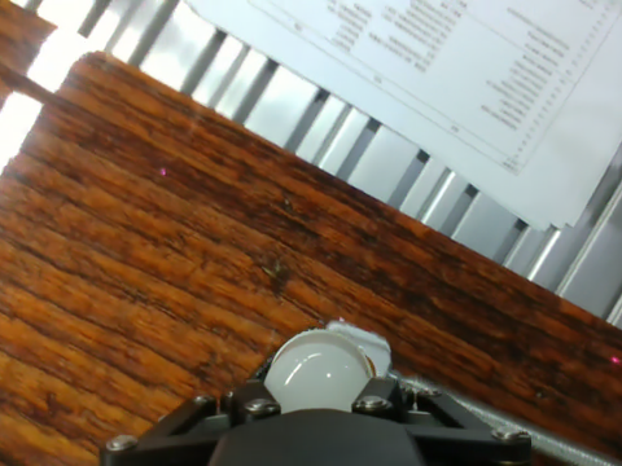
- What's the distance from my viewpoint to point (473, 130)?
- 38.6 cm
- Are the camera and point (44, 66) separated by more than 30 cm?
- Yes
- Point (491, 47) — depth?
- 38.6 cm
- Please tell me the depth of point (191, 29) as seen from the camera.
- 39.5 cm
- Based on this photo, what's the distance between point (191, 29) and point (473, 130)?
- 20.1 cm
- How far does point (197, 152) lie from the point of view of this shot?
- 39.2 cm
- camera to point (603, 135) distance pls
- 38.4 cm
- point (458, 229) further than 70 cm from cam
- No
